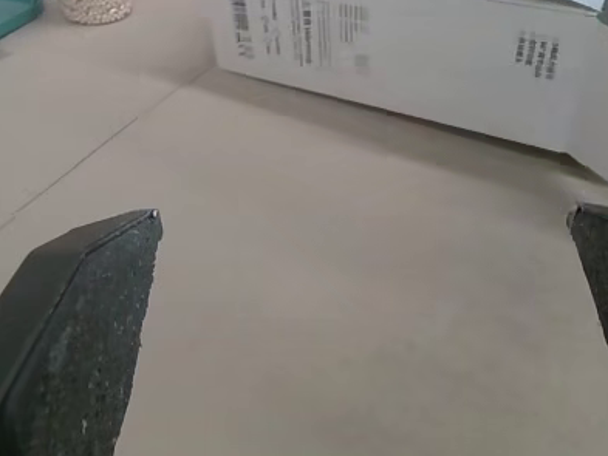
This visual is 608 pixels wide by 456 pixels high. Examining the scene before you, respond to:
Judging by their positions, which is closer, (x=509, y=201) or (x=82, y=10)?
(x=509, y=201)

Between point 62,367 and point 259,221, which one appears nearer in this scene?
point 62,367

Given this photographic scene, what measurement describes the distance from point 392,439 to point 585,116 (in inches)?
8.24

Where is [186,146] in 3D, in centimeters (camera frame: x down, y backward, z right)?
(-4.7, -35.2, -6.7)

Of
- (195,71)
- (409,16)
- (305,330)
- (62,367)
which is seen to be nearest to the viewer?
(62,367)

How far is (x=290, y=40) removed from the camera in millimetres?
377

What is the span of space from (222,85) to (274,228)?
148 mm

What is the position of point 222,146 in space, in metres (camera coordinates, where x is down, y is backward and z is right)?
(-0.048, -0.352, -0.047)

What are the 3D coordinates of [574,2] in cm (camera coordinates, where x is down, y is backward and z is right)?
(-11.5, -29.4, 13.8)

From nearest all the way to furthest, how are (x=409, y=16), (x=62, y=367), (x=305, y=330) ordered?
(x=62, y=367), (x=305, y=330), (x=409, y=16)

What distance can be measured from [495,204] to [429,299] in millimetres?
82

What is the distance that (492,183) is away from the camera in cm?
33.1

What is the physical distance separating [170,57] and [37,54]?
9.5 cm

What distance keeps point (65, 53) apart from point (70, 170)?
5.91 inches

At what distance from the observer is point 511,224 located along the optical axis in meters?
0.304

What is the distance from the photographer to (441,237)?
11.68 inches

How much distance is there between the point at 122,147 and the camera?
35.1 centimetres

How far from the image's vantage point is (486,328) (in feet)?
0.833

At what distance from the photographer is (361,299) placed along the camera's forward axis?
0.265 meters

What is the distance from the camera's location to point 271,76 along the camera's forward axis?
0.402 metres

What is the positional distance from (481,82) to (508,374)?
0.567 ft

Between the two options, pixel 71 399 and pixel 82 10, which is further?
pixel 82 10

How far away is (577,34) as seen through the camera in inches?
11.67
